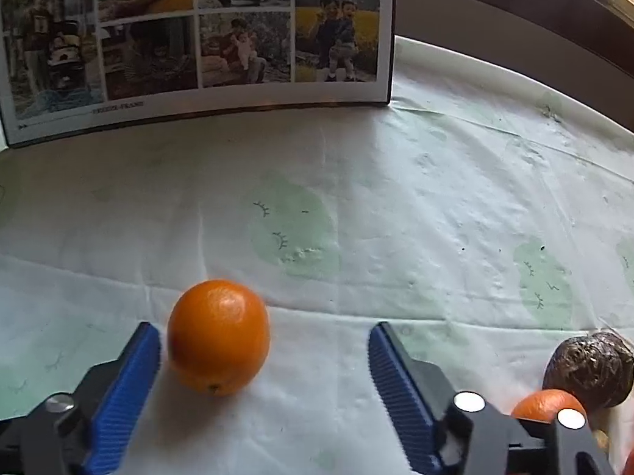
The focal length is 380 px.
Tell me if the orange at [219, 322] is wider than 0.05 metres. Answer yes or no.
No
